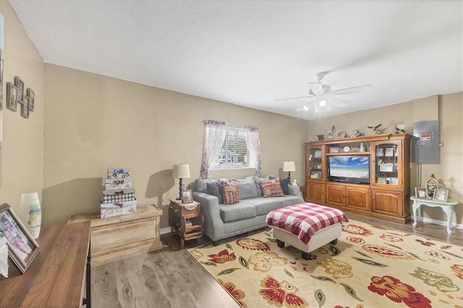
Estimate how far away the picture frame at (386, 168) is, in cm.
438.3
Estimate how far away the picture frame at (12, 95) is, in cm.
162.6
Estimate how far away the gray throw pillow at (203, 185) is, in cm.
363.7
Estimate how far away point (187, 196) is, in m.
3.162
